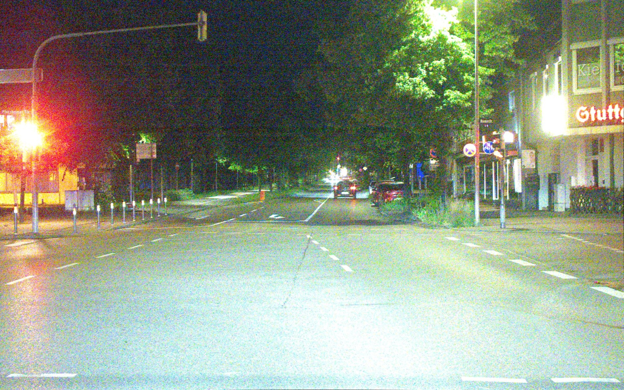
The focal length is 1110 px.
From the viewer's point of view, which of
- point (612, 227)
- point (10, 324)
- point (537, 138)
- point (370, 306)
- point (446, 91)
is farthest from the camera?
point (537, 138)

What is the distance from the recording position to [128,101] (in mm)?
59006

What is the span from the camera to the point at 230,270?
745 inches

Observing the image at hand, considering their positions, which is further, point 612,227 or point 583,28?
point 583,28

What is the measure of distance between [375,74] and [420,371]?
32532 mm

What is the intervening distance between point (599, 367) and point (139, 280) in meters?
8.84

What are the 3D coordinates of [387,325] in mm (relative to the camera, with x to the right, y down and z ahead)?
(820, 1406, 11718)

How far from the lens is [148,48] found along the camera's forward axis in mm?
62298

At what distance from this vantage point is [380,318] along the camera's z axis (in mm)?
12274

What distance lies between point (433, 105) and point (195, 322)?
29.3m

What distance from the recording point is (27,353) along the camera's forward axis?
9702mm

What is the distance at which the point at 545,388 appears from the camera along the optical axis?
8349mm

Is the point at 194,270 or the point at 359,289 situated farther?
the point at 194,270

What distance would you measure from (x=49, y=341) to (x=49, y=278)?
21.4ft

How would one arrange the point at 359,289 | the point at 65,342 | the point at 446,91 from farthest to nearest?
the point at 446,91, the point at 359,289, the point at 65,342

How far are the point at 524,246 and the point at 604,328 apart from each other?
49.0ft

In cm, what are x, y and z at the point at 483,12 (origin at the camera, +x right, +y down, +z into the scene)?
(624, -637, 4010)

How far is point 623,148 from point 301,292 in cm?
2669

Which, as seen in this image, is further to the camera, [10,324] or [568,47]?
[568,47]

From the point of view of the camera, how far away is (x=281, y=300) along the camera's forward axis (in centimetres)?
1407

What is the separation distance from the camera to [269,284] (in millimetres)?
16404

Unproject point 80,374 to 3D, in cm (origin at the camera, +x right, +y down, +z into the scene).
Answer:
(-178, 142, 866)

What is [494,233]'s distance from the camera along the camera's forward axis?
33.1 metres
